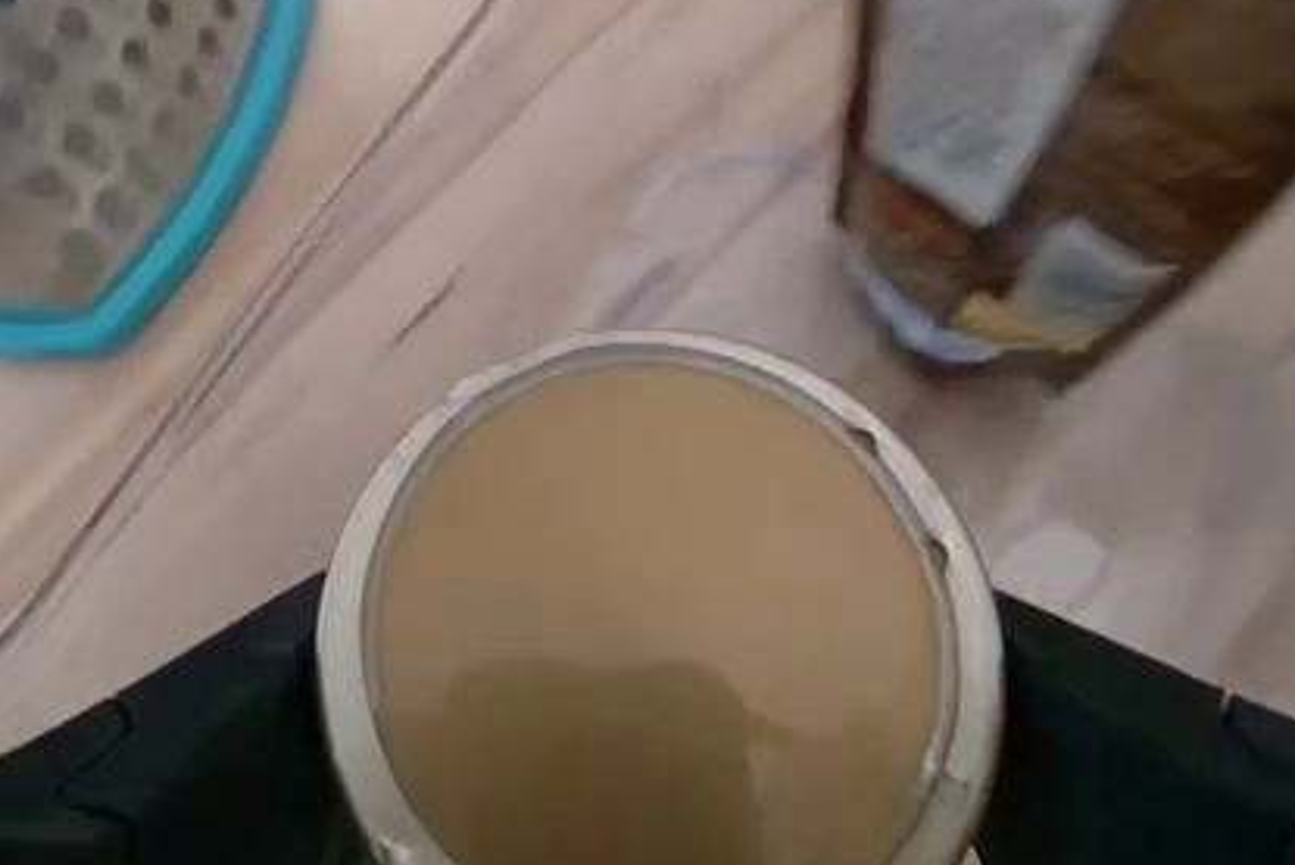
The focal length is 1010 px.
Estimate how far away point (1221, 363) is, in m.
0.22
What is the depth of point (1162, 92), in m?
0.13
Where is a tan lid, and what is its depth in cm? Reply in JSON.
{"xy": [656, 629], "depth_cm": 8.6}
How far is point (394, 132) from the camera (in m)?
0.27
